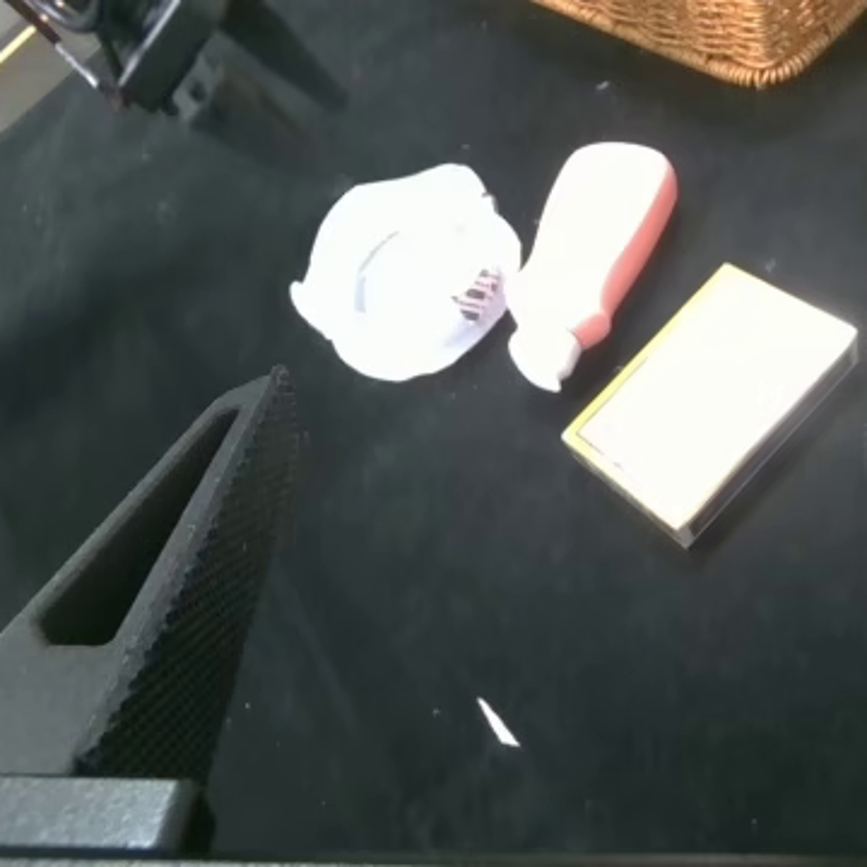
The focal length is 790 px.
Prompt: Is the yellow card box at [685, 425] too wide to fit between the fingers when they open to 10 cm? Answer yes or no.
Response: No

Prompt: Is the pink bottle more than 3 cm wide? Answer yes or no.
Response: Yes

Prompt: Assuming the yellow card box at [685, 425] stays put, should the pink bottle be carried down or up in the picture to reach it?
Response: Down

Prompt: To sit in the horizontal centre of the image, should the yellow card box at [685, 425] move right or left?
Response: Left

